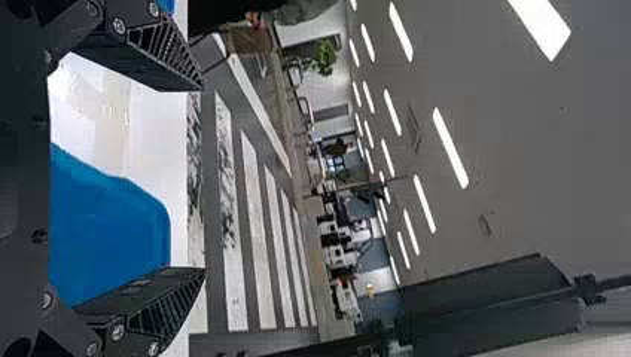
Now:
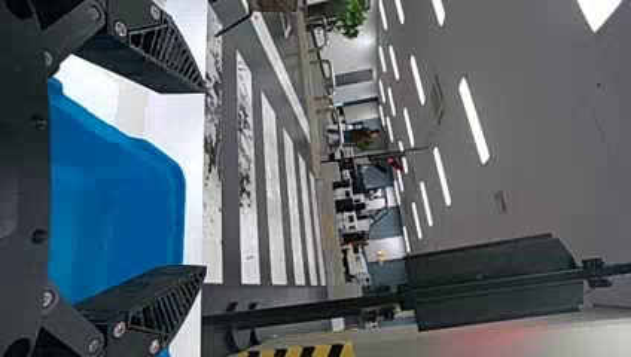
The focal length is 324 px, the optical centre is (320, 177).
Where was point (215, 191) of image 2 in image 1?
[197, 233]
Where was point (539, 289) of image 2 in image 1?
[536, 311]
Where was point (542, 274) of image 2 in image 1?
[537, 295]
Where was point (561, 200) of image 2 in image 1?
[542, 219]
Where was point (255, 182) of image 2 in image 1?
[238, 221]
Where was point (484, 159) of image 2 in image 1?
[464, 185]
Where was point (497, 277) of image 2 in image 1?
[494, 302]
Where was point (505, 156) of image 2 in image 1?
[485, 180]
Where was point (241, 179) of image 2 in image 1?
[224, 219]
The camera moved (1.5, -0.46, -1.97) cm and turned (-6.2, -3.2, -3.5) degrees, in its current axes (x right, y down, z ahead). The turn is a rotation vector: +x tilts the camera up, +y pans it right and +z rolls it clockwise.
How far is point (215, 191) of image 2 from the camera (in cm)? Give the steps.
Match in image 1: (197, 233)
Lens distortion: small
With the camera's turn undone = (197, 233) rotated by (6.2, 3.2, 3.5) degrees = (217, 190)
Disparity in x = 217 - 215 = 2 px, too small to triangulate
Estimated depth ≈ 224.4 cm
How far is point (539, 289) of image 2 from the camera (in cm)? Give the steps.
Match in image 1: (536, 311)
Lens distortion: small
With the camera's turn undone = (536, 311) rotated by (6.2, 3.2, 3.5) degrees = (546, 289)
Disparity in x = 546 - 539 = 7 px, too small to triangulate
Estimated depth ≈ 134.8 cm
